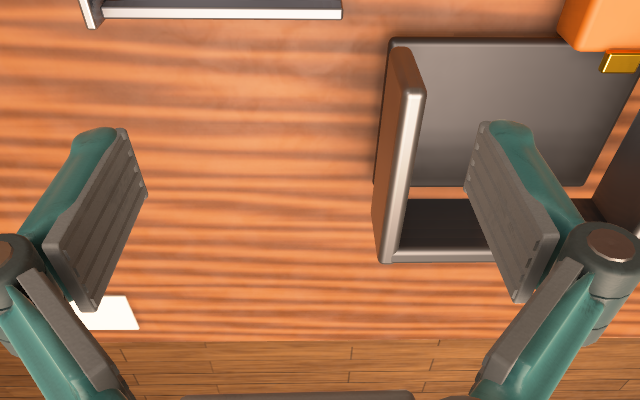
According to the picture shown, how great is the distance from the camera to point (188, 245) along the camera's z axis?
2.304ft

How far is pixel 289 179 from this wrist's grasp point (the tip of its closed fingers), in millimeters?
485

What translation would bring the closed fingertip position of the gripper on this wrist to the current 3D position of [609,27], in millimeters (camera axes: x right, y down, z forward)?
(274, -148, 297)

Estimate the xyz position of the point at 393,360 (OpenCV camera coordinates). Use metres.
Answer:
(0.398, 0.870, 2.518)

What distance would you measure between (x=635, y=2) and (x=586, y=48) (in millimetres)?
51

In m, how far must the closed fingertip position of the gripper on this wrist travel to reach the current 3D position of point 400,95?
0.269

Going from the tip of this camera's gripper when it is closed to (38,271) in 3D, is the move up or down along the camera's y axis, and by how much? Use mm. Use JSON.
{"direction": "down", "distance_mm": 27}

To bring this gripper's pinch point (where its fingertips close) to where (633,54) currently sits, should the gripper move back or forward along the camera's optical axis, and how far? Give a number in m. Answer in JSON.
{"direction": "forward", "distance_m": 0.307}

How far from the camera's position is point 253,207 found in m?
0.652

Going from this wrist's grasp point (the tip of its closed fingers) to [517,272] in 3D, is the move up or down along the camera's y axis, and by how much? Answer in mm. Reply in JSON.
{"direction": "down", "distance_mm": 29}

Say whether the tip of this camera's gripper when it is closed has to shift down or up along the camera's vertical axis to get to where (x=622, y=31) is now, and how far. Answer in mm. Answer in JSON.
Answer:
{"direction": "up", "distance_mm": 145}

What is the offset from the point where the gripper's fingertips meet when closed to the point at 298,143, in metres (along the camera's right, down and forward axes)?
(-0.022, -0.058, 0.445)

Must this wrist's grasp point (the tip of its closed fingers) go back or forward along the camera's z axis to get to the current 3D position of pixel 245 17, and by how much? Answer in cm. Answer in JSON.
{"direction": "forward", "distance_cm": 28.8}

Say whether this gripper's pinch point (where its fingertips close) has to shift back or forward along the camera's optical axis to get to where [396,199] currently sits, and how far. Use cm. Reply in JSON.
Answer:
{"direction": "forward", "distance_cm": 31.5}

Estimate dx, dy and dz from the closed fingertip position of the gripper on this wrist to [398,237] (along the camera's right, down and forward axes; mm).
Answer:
(87, 52, 353)

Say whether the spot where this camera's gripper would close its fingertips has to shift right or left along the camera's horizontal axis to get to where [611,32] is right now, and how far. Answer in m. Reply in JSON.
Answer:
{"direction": "right", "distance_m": 0.278}

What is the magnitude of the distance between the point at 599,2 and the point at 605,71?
69 mm

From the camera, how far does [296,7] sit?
1.381 feet

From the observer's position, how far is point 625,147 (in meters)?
0.508

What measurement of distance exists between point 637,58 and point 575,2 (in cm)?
8.0
